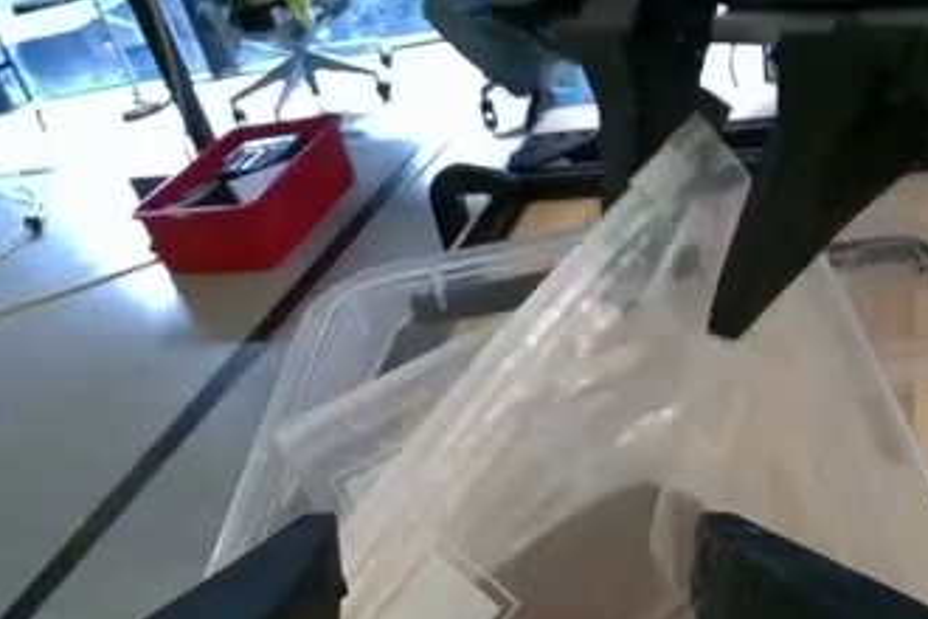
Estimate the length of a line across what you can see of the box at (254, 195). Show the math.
True span ≈ 68.8 cm
Endpoints: (169, 266), (339, 126)
Span in the image = sqrt((339 - 169)^2 + (266 - 126)^2) = 220 px
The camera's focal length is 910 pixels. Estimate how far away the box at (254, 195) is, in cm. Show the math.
Depth = focal length * true span / span in the image = 910 * 68.8 / 220 = 284.6 cm
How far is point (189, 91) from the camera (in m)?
3.034
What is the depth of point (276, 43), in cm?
348.9
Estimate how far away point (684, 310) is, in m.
0.272
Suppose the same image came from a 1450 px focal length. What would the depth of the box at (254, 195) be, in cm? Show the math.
Depth = focal length * true span / span in the image = 1450 * 68.8 / 220 = 453.5 cm
